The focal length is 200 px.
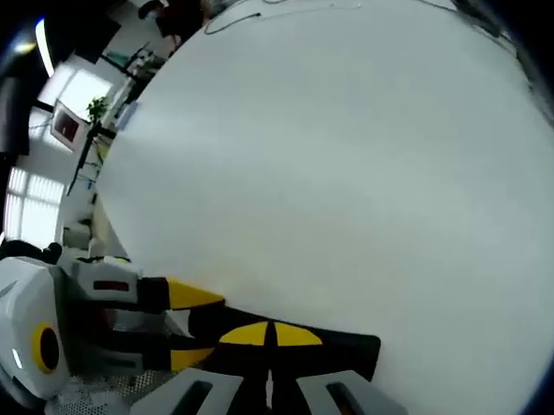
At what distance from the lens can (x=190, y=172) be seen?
212 mm

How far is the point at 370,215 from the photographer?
0.121 meters

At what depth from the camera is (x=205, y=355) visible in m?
0.120

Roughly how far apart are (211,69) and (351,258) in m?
0.379

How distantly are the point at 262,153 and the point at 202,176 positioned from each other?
7.3 centimetres

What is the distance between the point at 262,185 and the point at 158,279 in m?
0.109

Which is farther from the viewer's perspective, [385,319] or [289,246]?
[289,246]

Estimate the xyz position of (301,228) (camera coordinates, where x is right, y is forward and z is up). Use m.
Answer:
(0.017, 0.139, -0.014)

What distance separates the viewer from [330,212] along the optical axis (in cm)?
13.3

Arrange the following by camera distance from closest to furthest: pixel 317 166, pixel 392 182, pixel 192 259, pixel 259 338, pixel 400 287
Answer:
pixel 259 338 < pixel 400 287 < pixel 392 182 < pixel 317 166 < pixel 192 259

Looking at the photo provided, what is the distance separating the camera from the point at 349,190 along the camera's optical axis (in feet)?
0.433

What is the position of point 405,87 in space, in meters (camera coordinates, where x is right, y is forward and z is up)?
(0.119, 0.131, 0.116)

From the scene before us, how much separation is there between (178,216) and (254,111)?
14.3 centimetres

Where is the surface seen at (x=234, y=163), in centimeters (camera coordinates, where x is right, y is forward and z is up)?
(-4.0, 18.5, 4.3)

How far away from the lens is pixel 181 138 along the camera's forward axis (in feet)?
0.817

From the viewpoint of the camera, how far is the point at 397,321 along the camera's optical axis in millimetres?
93

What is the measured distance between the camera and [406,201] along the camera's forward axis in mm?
113

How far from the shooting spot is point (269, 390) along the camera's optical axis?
108mm

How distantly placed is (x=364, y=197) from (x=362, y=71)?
5.52 inches

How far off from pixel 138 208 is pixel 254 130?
219mm

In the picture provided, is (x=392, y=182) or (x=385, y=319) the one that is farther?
(x=392, y=182)

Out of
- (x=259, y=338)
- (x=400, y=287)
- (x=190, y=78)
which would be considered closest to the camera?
(x=259, y=338)

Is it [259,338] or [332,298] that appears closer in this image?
[259,338]
